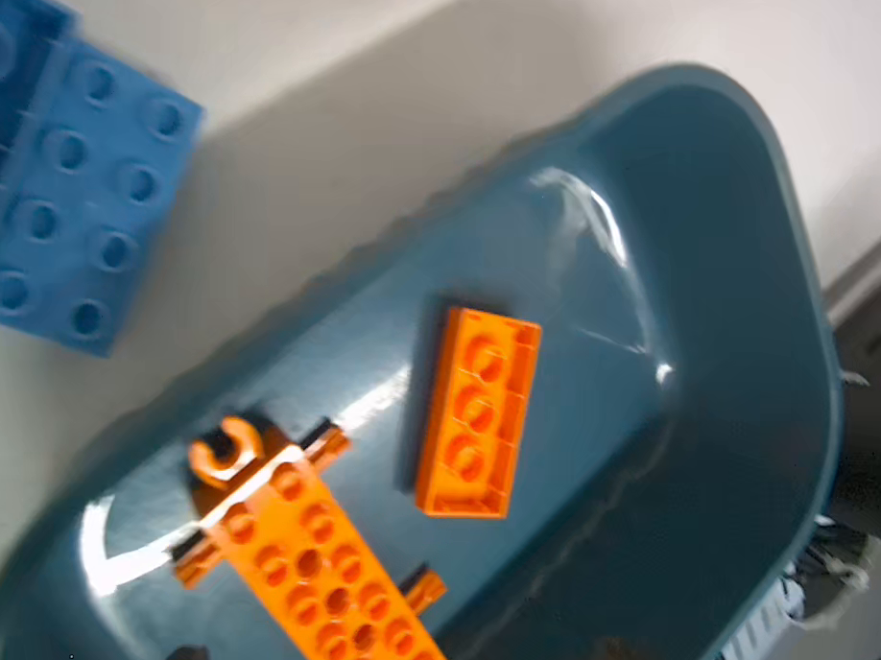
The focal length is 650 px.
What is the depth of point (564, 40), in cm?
23.4
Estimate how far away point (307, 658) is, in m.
0.190
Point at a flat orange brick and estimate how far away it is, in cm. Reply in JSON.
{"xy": [478, 413], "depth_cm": 22.0}
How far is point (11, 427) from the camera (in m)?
0.168
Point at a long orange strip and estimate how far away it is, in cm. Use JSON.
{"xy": [329, 602], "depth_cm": 19.6}
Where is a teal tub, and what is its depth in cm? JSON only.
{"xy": [756, 303], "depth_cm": 22.5}
